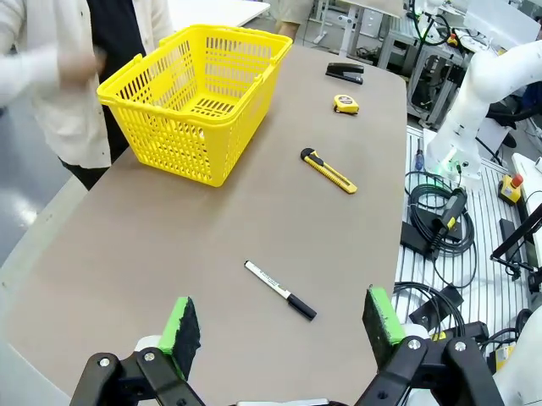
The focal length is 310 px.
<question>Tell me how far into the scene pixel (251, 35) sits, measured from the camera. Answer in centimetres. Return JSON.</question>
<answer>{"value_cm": 60.5}</answer>
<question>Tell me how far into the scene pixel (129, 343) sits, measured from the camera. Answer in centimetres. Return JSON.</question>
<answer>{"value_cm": 38.5}</answer>
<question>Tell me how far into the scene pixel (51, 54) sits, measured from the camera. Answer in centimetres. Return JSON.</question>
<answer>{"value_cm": 41.1}</answer>
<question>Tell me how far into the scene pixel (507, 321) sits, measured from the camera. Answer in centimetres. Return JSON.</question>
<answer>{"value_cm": 57.7}</answer>
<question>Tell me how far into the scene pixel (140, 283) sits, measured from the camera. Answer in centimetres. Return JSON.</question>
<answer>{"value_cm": 44.5}</answer>
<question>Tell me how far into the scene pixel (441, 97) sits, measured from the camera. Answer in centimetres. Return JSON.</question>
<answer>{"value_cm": 211.0}</answer>
